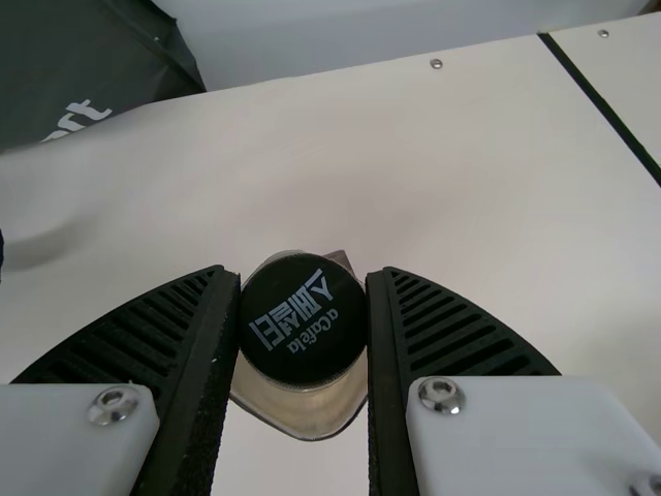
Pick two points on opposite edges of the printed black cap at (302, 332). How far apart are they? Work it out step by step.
Actual size ≈ 3.7 cm
Edge pixels: (302, 253), (302, 385)
Size in the image = 385 − 253 = 132 px
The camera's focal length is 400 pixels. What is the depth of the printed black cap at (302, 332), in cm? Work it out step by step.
Depth = focal length × actual size / size in the image = 400 × 3.7 / 132 = 11.2 cm
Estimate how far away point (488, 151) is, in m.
0.412
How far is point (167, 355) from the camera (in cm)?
8.8
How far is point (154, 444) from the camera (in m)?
0.067
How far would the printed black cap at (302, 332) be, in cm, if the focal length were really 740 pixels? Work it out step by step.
Depth = focal length × actual size / size in the image = 740 × 3.7 / 132 = 20.7 cm
